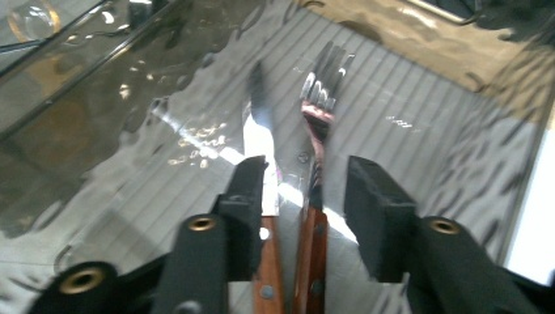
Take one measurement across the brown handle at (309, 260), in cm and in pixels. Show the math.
Real size ≈ 1.4 cm
Edge pixels: (298, 260), (325, 261)
Size in pixels = √((325 - 298)² + (261 - 260)²) = 27 px
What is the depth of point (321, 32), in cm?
21.7
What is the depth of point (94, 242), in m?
0.15
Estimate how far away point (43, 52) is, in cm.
10.9
